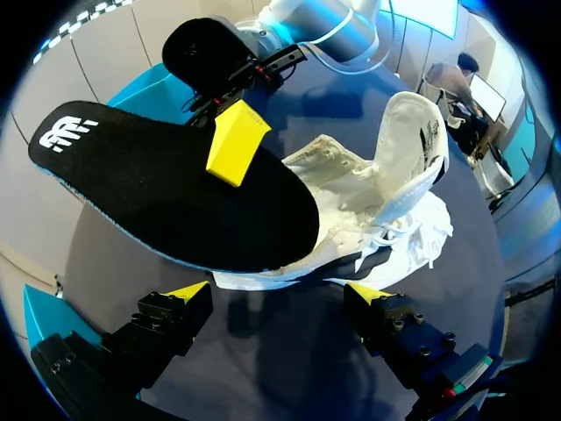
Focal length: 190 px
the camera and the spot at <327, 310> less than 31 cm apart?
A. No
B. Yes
B.

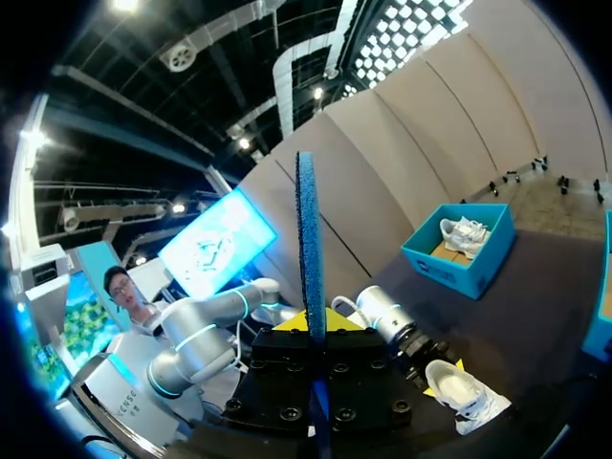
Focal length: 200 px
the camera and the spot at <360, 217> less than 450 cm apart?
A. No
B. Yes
B.

